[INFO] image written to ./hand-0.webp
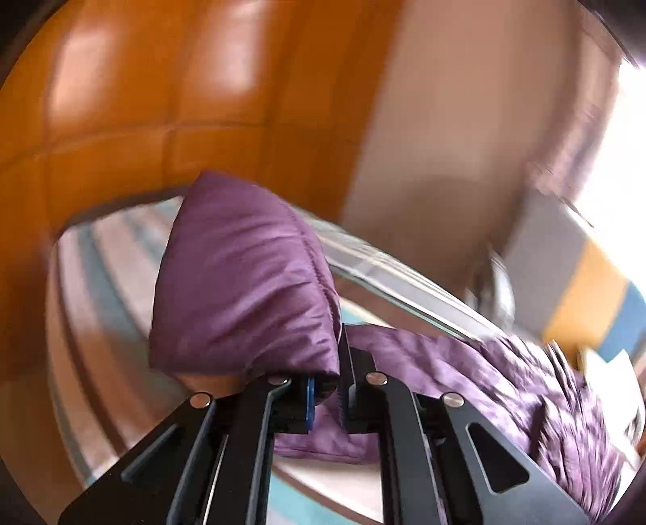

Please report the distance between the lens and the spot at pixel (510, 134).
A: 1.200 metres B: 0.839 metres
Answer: B
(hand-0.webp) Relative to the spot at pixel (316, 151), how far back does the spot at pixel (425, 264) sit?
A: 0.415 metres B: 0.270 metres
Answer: B
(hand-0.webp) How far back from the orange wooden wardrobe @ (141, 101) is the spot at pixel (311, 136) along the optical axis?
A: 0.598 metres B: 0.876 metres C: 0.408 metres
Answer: A
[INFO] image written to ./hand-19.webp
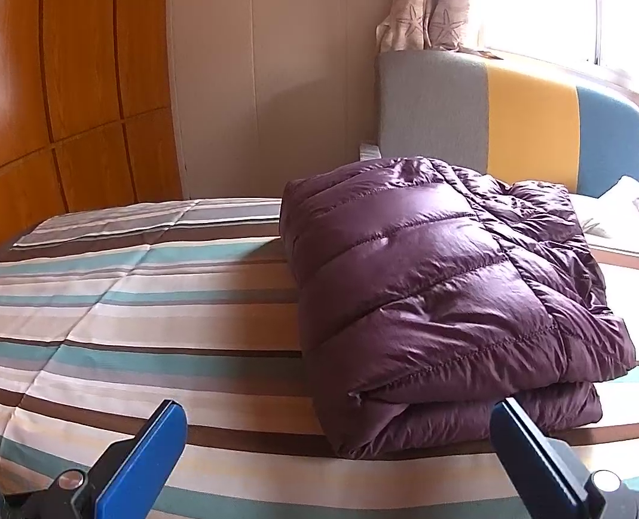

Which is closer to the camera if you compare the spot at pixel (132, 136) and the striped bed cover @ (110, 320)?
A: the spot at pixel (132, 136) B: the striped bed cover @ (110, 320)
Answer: B
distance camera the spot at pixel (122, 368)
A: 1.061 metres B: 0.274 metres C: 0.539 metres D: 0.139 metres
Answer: B
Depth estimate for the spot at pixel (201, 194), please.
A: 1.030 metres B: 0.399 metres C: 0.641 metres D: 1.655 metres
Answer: D
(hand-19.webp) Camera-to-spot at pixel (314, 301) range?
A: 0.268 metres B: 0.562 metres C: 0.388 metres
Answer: A
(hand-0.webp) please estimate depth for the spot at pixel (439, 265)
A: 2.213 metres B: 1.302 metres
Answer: B
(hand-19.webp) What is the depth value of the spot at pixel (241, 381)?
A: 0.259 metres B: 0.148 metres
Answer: A
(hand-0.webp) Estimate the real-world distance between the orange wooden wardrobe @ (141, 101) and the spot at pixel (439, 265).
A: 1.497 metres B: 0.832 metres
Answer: A
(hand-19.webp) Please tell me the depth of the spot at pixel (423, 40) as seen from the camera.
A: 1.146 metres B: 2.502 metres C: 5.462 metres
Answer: A
